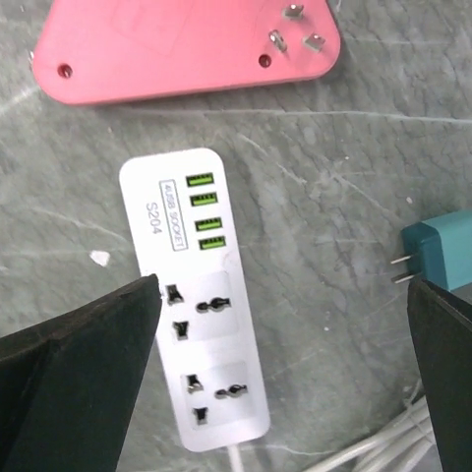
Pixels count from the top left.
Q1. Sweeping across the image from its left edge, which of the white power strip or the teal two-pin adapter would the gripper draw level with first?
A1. The white power strip.

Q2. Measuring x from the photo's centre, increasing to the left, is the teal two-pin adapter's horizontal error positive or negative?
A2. Negative.

